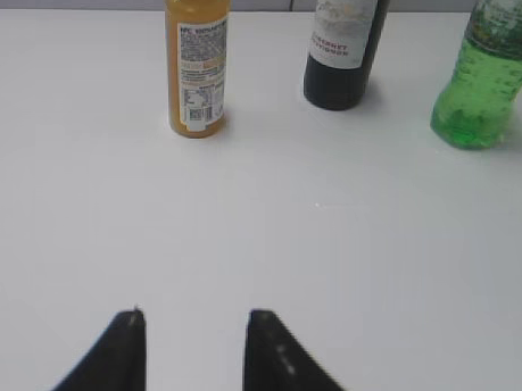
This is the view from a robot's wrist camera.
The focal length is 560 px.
Quick one: lateral offset from the jaws to the sprite bottle (centimetres)? Answer in a sentence.
Answer: It's 22.7 centimetres to the right.
how far till the fingertips are even with the sprite bottle
Answer in centimetres. Tell me briefly.
Answer: About 32.2 centimetres, forward only.
